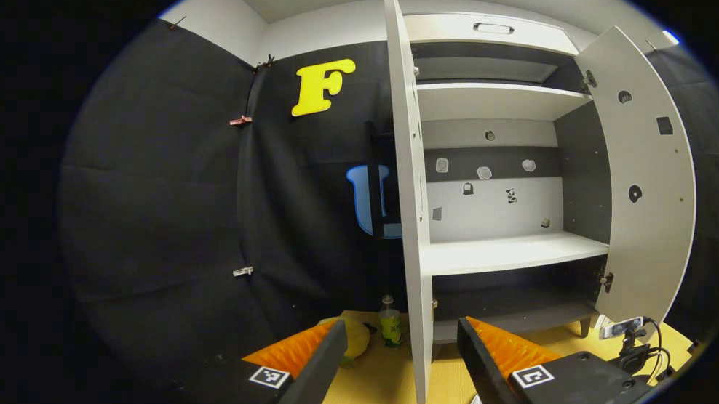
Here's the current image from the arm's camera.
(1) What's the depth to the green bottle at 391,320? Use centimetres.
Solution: From the lens, the green bottle at 391,320 is about 58 centimetres away.
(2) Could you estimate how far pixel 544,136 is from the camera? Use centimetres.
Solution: The camera is separated from pixel 544,136 by 57 centimetres.
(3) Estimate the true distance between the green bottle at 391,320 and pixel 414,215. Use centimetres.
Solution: The distance separating the green bottle at 391,320 and pixel 414,215 is roughly 53 centimetres.
